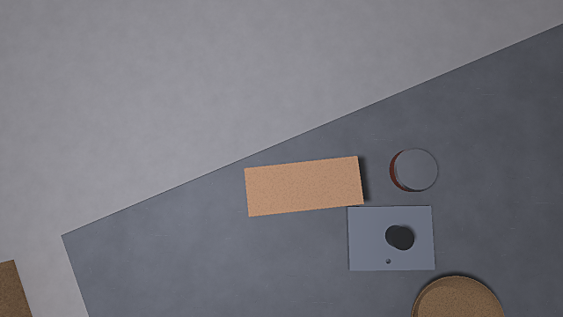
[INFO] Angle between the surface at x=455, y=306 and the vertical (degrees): 90
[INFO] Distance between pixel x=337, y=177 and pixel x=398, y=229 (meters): 0.15
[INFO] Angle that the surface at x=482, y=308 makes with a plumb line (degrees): 43
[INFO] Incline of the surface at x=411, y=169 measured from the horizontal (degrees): 0
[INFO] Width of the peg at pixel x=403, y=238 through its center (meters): 0.04
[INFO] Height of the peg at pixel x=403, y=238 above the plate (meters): 0.04
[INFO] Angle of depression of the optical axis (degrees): 84
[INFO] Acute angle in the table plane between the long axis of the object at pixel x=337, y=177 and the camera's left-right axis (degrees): 6
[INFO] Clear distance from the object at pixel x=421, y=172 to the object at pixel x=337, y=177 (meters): 0.08
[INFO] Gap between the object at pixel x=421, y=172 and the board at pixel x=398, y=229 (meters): 0.03
